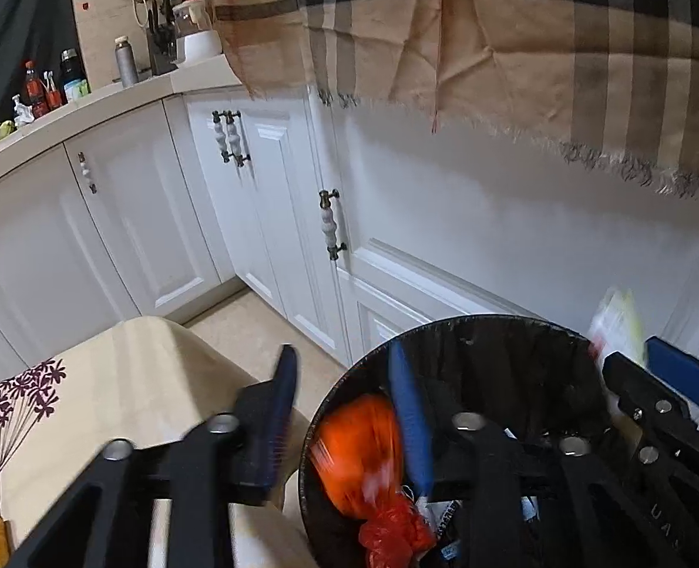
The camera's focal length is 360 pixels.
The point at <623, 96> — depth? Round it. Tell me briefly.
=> From the viewpoint of this photo, the point at <623, 96> is 15 cm away.
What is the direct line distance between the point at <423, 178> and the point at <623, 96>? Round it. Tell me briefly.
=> A string stretched from the point at <423, 178> to the point at <623, 96> would measure 25 cm.
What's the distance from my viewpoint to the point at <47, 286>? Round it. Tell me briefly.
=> The distance from the camera to the point at <47, 286> is 75 cm.
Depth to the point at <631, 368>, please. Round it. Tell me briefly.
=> Measured from the camera, the point at <631, 368> is 11 cm away.
